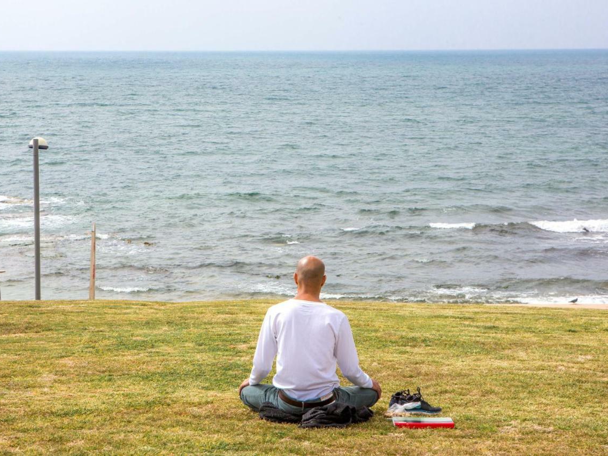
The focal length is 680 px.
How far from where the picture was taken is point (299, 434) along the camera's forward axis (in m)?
5.49

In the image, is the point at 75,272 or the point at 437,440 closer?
the point at 437,440

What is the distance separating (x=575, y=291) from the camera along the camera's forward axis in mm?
22745

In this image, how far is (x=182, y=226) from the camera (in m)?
32.5

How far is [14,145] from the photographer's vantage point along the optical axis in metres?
56.7

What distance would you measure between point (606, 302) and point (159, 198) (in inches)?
993

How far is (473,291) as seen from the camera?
23.1m

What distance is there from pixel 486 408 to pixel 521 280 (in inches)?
729

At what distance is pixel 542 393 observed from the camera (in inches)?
274

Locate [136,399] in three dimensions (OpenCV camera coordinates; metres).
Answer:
(-1.62, 1.66, 6.63)

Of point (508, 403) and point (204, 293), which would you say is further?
point (204, 293)

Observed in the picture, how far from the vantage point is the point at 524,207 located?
116 ft

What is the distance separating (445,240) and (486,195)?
10273mm

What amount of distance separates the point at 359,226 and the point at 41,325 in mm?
22725

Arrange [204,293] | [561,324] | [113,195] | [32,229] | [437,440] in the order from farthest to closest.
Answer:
[113,195], [32,229], [204,293], [561,324], [437,440]

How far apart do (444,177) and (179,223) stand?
19.6m

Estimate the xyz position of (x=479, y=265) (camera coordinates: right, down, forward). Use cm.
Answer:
(669, 145, 2588)

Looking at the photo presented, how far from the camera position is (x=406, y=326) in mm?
10858

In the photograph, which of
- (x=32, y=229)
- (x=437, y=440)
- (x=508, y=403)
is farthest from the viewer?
(x=32, y=229)

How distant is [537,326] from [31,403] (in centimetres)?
796

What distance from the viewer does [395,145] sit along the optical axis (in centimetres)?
5940

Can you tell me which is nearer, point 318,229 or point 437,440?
point 437,440

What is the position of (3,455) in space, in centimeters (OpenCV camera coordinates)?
(-226, 171, 518)
